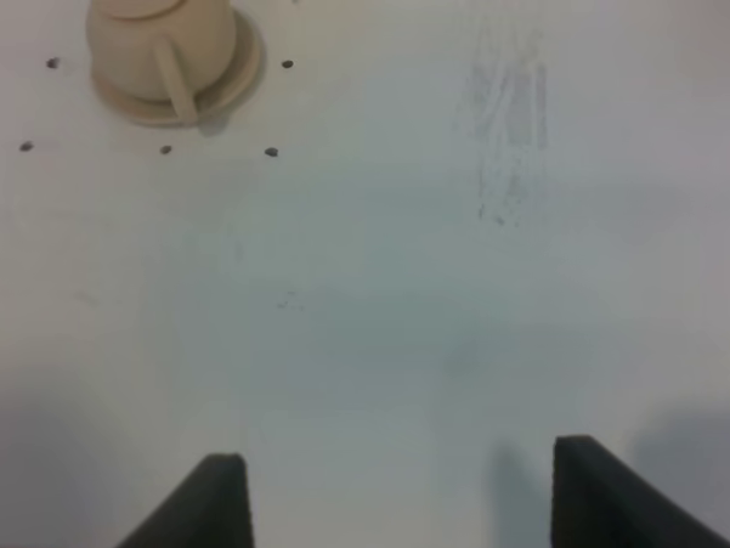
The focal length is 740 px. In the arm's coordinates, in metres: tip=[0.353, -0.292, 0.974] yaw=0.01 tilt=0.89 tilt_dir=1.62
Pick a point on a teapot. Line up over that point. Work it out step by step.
Teapot: at (164, 37)
Spot straight below the gripper: below the image
Gap right in the image ≈ -0.114 m
Gap up in the image ≈ 0.291 m
Image right, in the arm's axes = (cos(yaw), sin(yaw)) = (cos(0.01), sin(0.01)) = (1.000, 0.010)
Image up, in the arm's axes = (-sin(yaw), cos(yaw)) = (-0.010, 1.000)
Move = gap right × image right + gap up × image up = -0.114 × (1.000, 0.010) + 0.291 × (-0.010, 1.000) = (-0.117, 0.290) m
Target = tip + move = (0.353, -0.292) + (-0.117, 0.290) = (0.236, -0.002) m
Length of the move = √((-0.117)² + 0.290²) = 0.313 m
Lined up before moving (within 0.02 m)? 0.313 ≥ 0.02, so no
